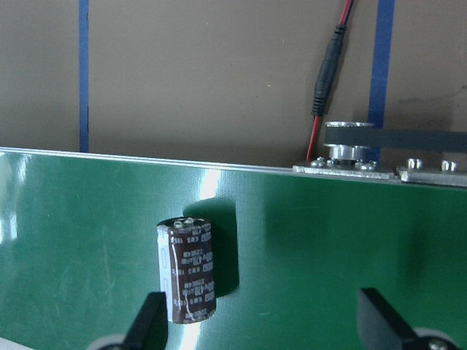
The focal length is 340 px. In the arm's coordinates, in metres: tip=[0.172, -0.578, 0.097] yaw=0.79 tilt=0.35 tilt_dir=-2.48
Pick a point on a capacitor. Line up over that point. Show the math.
Capacitor: pixel (184, 237)
Where the gripper would land: (275, 278)
Gap right in the picture: about -0.042 m
Gap up in the picture: about 0.026 m
Picture right, in the arm's axes = (cos(yaw), sin(yaw)) = (cos(0.79), sin(0.79)) = (0.704, 0.710)
Picture up, in the arm's axes = (-sin(yaw), cos(yaw)) = (-0.710, 0.704)
Move = gap right * picture right + gap up * picture up = -0.042 * (0.704, 0.710) + 0.026 * (-0.710, 0.704) = (-0.048, -0.012) m
New position = tip + move = (0.172, -0.578) + (-0.048, -0.012) = (0.124, -0.590) m
Length of the move = sqrt((-0.048)^2 + (-0.012)^2) = 0.049 m
Lined up to begin with (within 0.02 m)? 0.049 >= 0.02, so no
